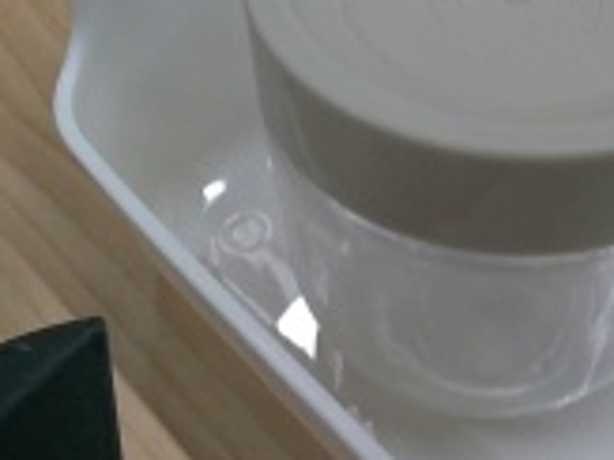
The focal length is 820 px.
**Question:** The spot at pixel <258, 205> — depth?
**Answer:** Looks like 21.1 centimeters.

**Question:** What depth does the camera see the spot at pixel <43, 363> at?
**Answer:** Estimated at 7.8 centimeters.

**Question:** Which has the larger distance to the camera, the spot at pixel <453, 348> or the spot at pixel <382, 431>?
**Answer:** Probably the spot at pixel <382, 431>.

